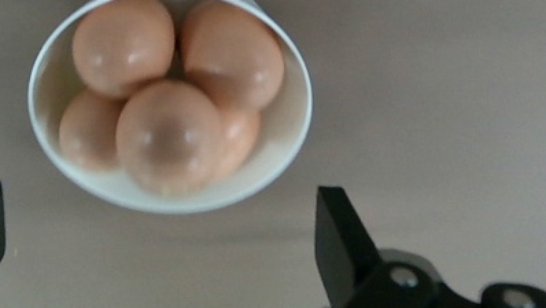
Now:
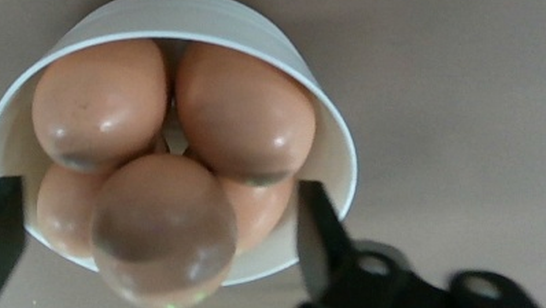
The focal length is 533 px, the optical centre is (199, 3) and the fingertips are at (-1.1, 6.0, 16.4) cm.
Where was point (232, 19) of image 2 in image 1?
out of view
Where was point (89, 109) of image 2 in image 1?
[120, 44]
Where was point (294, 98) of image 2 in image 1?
[270, 45]
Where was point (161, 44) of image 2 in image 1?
[169, 6]
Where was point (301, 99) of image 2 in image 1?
[275, 47]
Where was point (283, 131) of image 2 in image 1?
[262, 69]
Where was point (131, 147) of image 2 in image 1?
[147, 77]
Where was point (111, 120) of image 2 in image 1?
[135, 54]
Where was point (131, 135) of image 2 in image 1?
[149, 66]
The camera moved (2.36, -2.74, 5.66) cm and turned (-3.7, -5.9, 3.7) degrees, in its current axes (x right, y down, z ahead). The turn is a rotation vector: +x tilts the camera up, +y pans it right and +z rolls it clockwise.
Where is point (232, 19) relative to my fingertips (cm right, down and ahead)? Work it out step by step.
Same point in image 1: out of view, so can't triangulate
Estimated depth ≈ 16.6 cm
Right of the camera = (x - centre x) · depth / focal length = (232 - 199) · 16.6 / 533 = 1.0 cm
Down from the camera = (y - centre y) · depth / focal length = (19 - 3) · 16.6 / 533 = 0.5 cm
From the fingertips = (right, down, depth) - fingertips = (1.0, 0.5, 16.6) - (-1.1, 6.0, 16.4) = (2.1, -5.5, 0.2) cm
Between the fingers? no
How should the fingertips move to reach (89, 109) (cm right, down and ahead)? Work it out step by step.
Same point in image 1: (120, 44)
Lens distortion: small
Corrected for the turn = (120, 44) rotated by (3.7, 5.9, -3.7) degrees = (177, 12)
Disparity in y = 12 - 109 = -97 px
Pixels from centre = 12 - 3 = 9 px
Depth = (focal length · move down - pixels from centre · move ahead) / disparity = (533 · (-2.74) - 9 · 5.66) / (-97) = (-1460.42 - 50.94) / (-97) = -1511.36 / (-97) = 15.6 cm
Right of the camera = (x - centre x) · depth / focal length = (89 - 199) · 15.6 / 533 = -3.2 cm
Down from the camera = (y - centre y) · depth / focal length = (109 - 3) · 15.6 / 533 = 3.1 cm
From the fingertips = (right, down, depth) - fingertips = (-3.2, 3.1, 15.6) - (-1.1, 6.0, 16.4) = (-2.1, -2.9, -0.8) cm
Between the fingers? no
